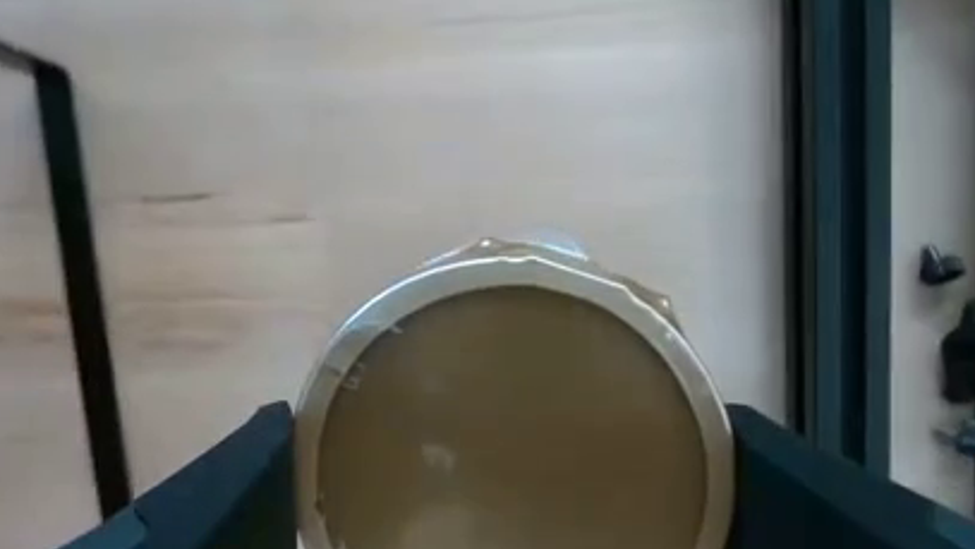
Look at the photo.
Right now, the tan-topped spice jar near (511,483) is 1.4 cm from the gripper tips.
